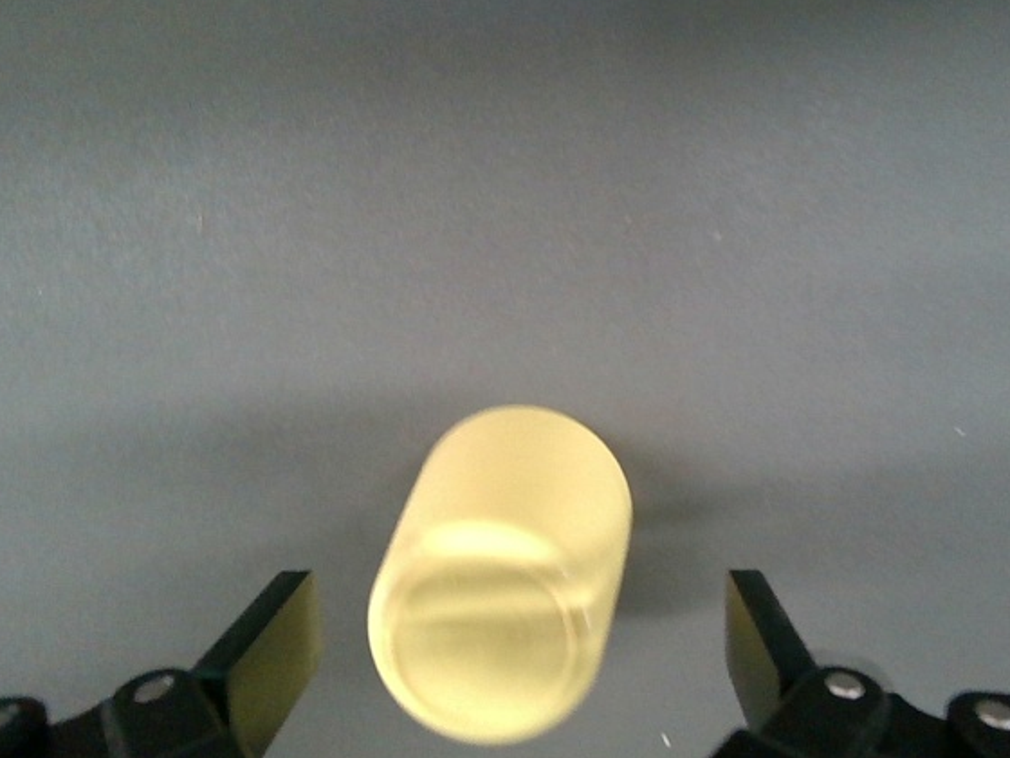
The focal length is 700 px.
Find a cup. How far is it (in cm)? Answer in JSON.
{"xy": [498, 571], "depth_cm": 16.0}
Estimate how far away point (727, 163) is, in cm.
23.0
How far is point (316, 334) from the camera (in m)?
0.239
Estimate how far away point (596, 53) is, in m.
0.226
